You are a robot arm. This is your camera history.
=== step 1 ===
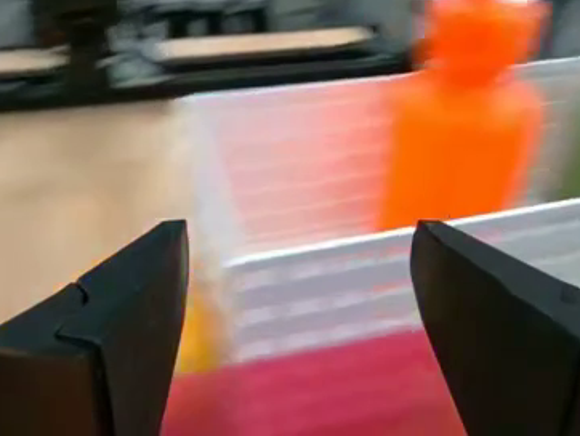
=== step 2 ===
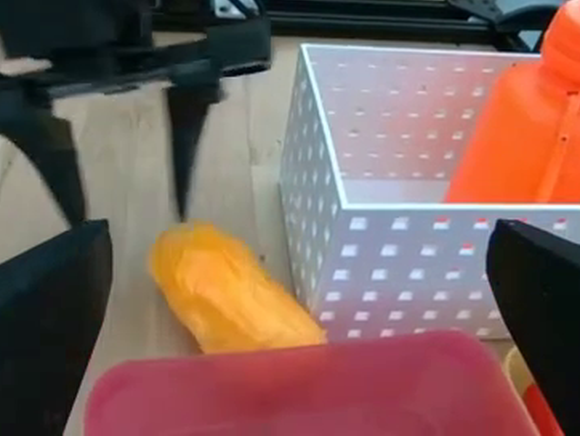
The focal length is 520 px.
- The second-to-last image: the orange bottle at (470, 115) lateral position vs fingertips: right by 3.7 inches
